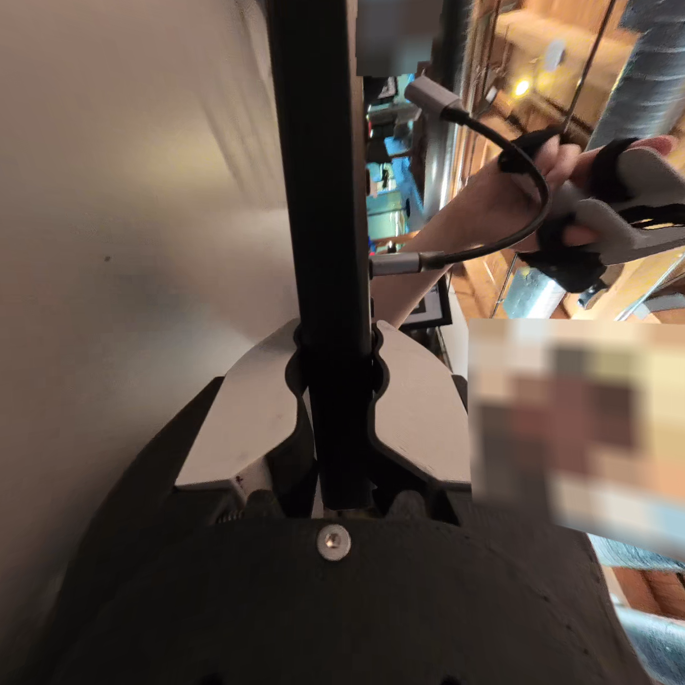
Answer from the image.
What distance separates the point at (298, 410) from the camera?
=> Approximately 3.2 in.
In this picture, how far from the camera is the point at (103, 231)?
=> 3.9 in, roughly.
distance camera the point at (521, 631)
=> Maybe 1.6 in.
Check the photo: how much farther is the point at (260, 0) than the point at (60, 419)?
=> The point at (260, 0) is farther by 9.5 in.
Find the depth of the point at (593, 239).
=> That's 8.8 in.
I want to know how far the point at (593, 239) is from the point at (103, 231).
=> Approximately 12.1 in.
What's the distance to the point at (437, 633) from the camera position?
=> 1.6 in, roughly.
